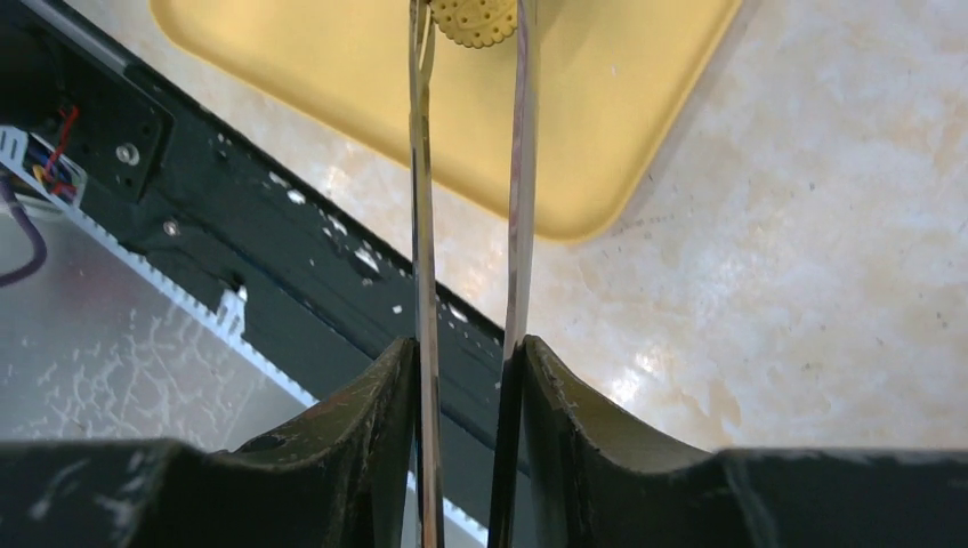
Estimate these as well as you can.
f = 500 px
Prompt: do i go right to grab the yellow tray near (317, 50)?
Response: no

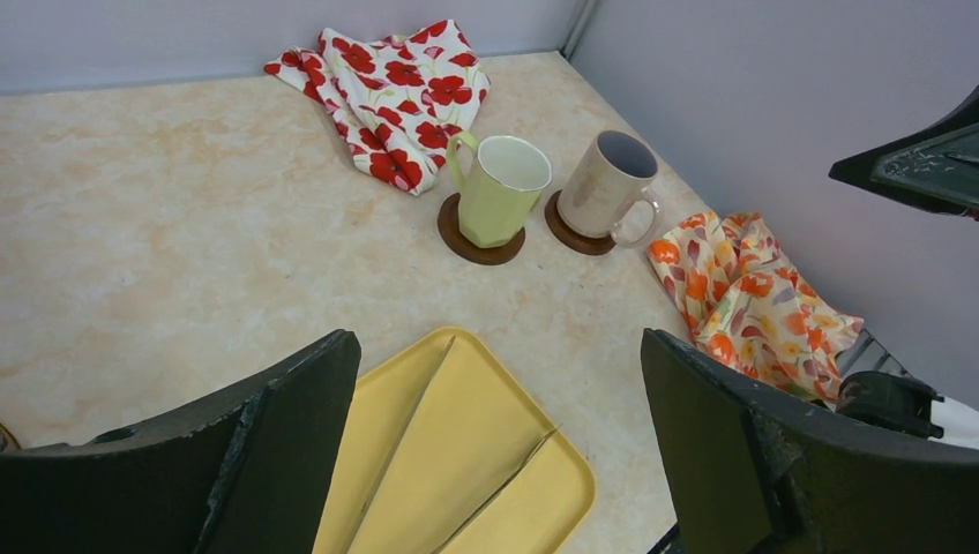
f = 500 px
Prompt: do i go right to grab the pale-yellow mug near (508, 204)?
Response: yes

